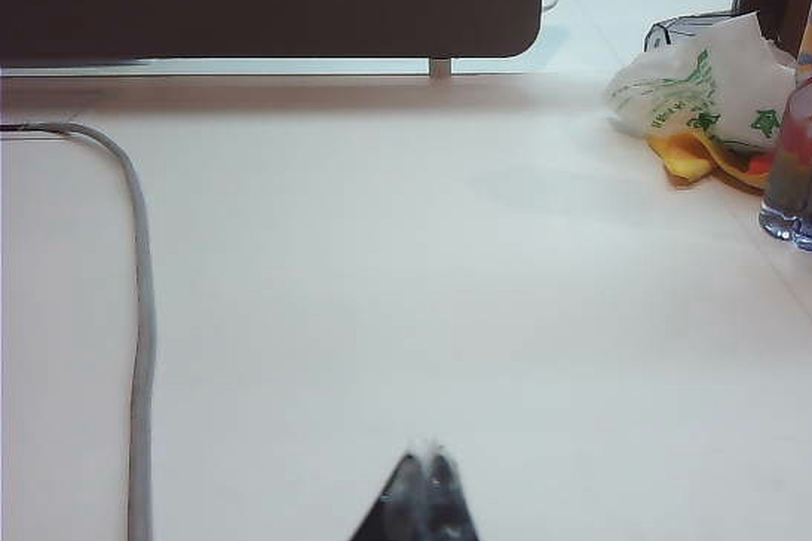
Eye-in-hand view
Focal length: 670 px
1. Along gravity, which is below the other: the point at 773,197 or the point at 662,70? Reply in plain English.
Of the point at 773,197 and the point at 662,70, the point at 773,197 is lower.
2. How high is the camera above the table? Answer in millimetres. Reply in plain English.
The lens's height over the table is 234 millimetres.
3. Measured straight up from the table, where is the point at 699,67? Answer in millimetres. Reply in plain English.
The point at 699,67 is 77 millimetres above the table.
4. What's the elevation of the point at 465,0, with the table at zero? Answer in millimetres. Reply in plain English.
Relative to the table, the height of the point at 465,0 is 83 millimetres.
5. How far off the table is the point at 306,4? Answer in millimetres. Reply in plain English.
Relative to the table, the height of the point at 306,4 is 79 millimetres.
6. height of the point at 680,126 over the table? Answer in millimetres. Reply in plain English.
The point at 680,126 is 26 millimetres above the table.
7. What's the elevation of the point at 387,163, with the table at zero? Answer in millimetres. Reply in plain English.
Relative to the table, the height of the point at 387,163 is 0 millimetres.
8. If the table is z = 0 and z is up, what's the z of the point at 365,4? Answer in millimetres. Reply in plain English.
Relative to the table, the height of the point at 365,4 is 79 millimetres.
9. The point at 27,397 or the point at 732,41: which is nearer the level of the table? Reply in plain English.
The one that's lower is the point at 27,397.
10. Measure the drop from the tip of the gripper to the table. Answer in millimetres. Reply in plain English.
The tool tip's height over the table is 155 millimetres.
